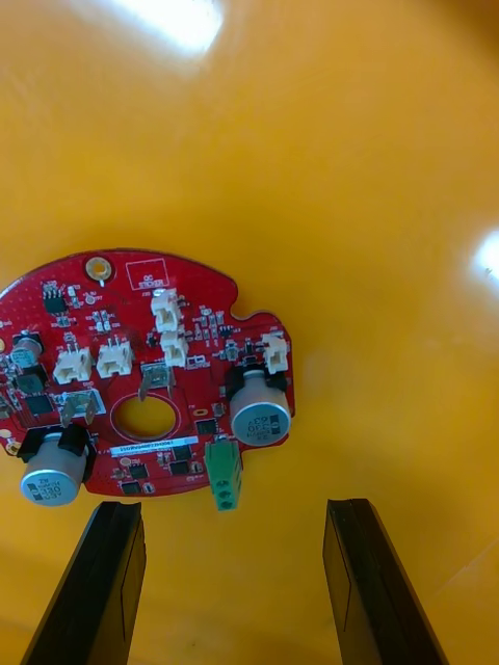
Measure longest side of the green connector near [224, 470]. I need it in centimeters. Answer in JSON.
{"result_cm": 2.1}
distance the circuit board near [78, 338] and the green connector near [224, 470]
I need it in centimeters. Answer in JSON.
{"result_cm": 5.8}
